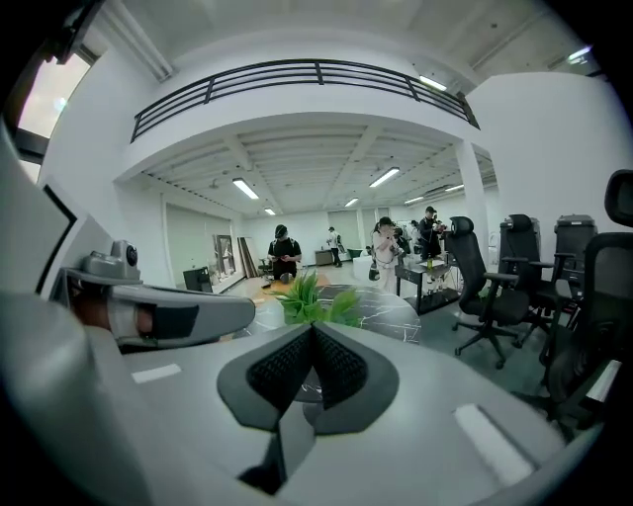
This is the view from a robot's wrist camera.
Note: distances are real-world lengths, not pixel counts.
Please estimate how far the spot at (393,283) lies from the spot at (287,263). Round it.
1.9 m or so.
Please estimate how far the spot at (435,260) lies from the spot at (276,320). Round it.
2.2 m or so.
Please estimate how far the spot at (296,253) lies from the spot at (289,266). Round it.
0.2 m or so.
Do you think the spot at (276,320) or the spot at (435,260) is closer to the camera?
The spot at (276,320) is the nearer one.
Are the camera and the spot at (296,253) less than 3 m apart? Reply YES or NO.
YES
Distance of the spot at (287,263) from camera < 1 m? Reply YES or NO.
NO
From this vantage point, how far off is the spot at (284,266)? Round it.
Maybe 2.3 m.
